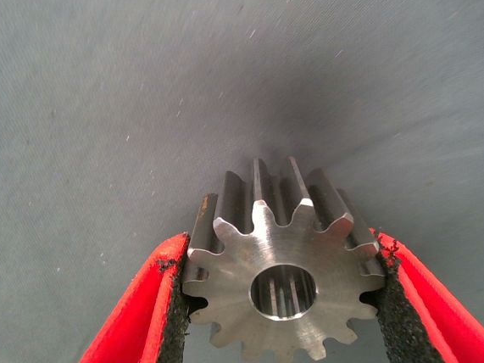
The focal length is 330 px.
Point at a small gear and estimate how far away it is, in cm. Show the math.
Location: (252, 235)
Opposite edges: (191, 239), (379, 287)
Size in pixels = √((379 - 191)² + (287 - 239)²) = 194 px
Real size ≈ 4.6 cm
Distance from the camera = focal length · real size / size in pixels = 330 · 4.6 / 194 = 7.8 cm
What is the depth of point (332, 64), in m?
0.117
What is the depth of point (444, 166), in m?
0.131
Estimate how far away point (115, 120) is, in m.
0.124
